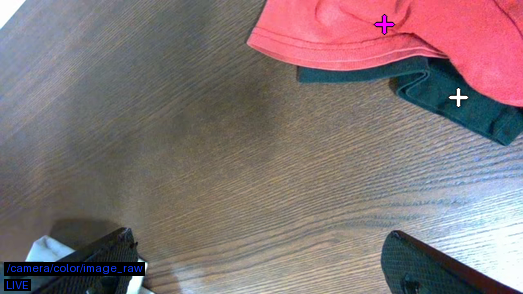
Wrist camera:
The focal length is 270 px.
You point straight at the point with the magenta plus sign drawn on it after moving 0.089m right and 0.072m up.
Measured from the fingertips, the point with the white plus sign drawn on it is 0.174m away.
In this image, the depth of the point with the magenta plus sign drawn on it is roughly 0.188m.
